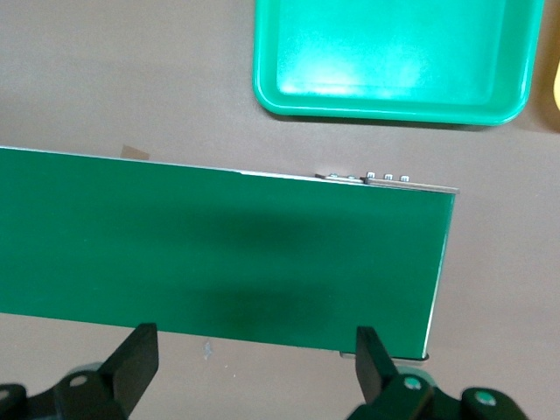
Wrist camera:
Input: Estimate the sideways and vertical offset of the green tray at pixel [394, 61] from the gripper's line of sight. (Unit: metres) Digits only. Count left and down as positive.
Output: [-0.122, -0.185]
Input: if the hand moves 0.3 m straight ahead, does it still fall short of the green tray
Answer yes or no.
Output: No
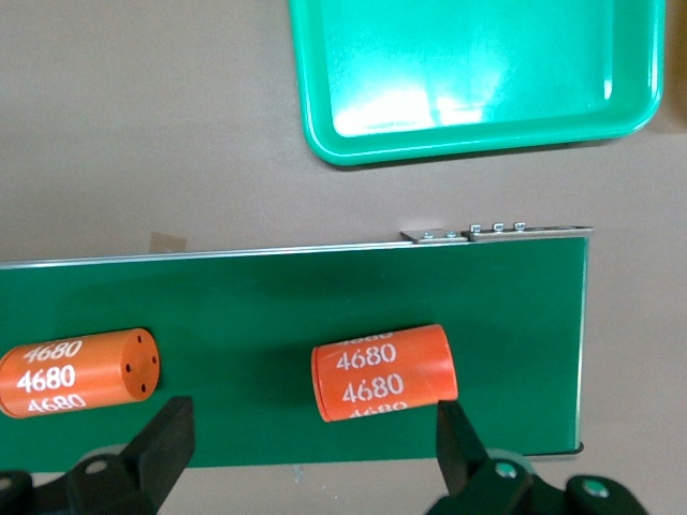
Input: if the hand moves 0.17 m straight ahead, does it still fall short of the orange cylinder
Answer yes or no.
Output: No
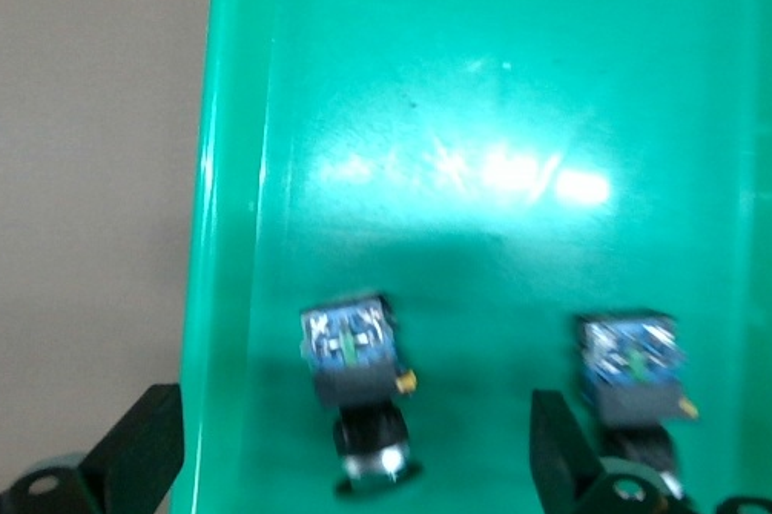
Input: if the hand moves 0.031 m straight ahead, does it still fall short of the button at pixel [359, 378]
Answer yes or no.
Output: Yes
